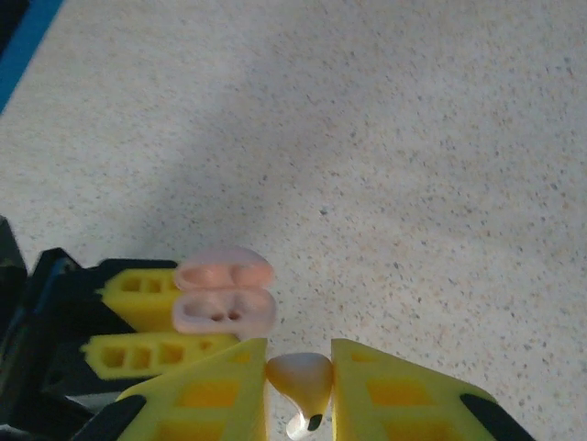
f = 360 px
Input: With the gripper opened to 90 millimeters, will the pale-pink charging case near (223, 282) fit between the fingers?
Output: Yes
